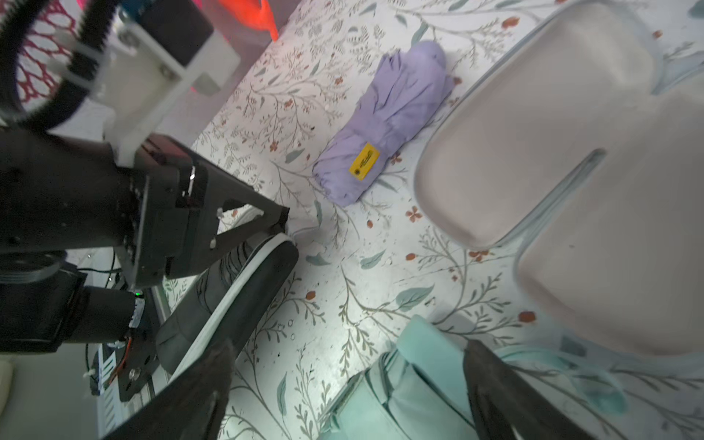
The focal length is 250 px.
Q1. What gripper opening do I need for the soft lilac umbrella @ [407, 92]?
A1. About 0.059 meters.

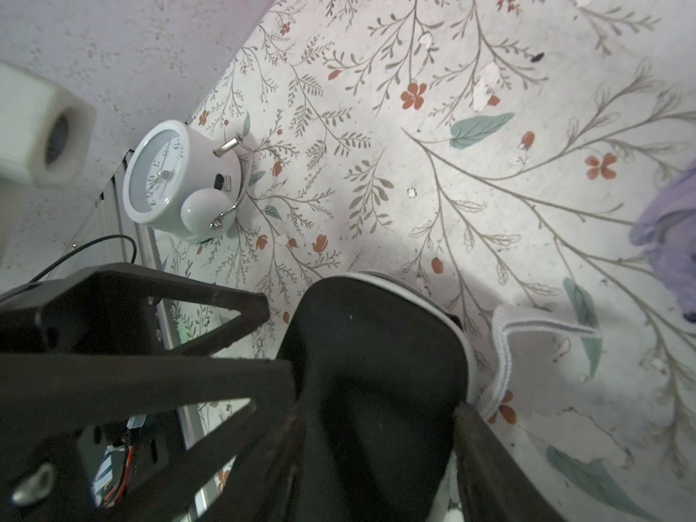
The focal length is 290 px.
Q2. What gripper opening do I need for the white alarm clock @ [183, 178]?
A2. About 0.096 meters.

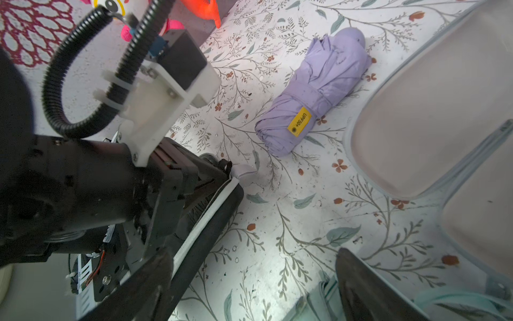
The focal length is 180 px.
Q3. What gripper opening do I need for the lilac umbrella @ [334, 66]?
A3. About 0.060 meters.

